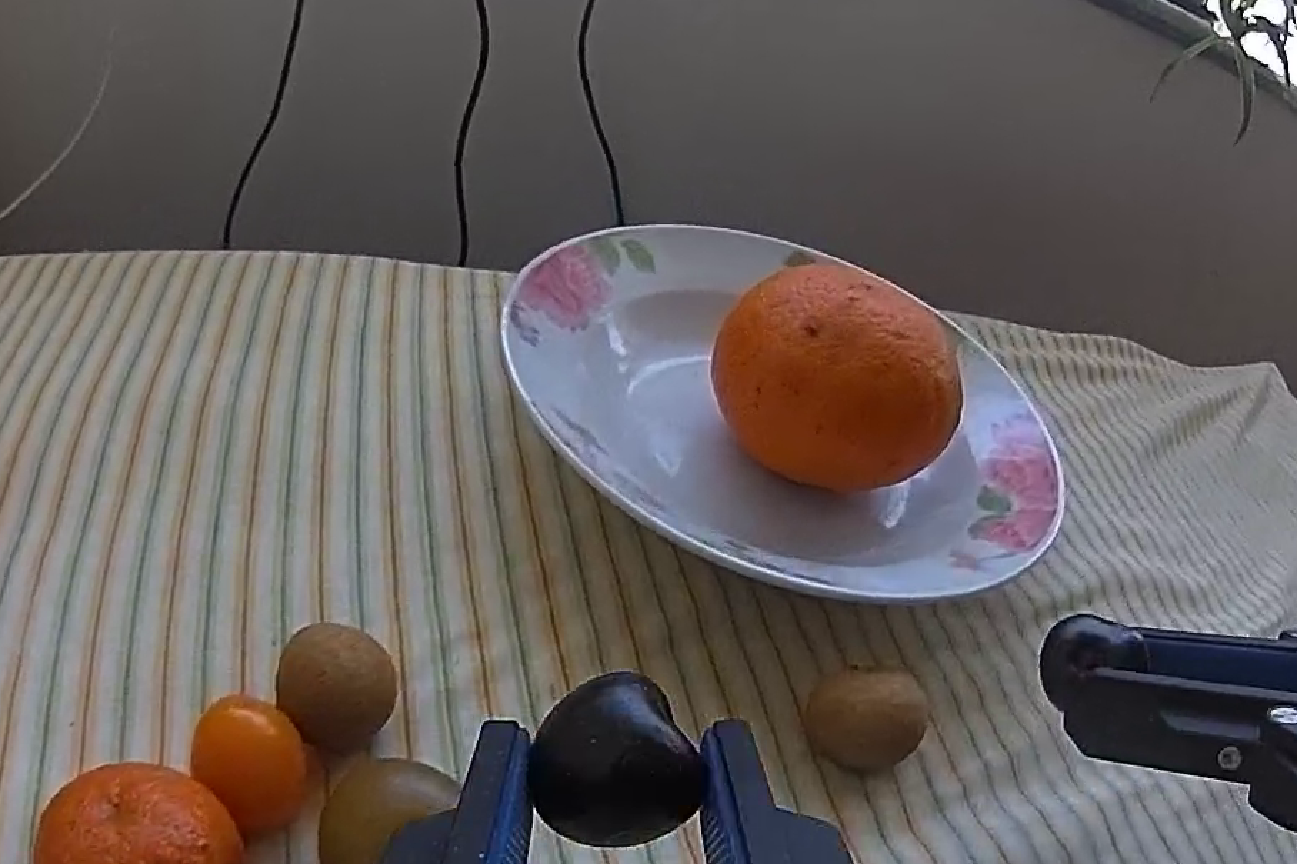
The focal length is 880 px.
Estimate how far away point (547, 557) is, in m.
0.229
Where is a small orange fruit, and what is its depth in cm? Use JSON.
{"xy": [247, 754], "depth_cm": 15.1}
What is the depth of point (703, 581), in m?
0.236
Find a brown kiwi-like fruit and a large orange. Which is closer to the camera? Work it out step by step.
Brown kiwi-like fruit: pixel (334, 677), depth: about 16.8 cm
Large orange: pixel (834, 380), depth: about 22.1 cm
Compare the depths: 16.8 < 22.1
Closer: brown kiwi-like fruit
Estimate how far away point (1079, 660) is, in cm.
16.7
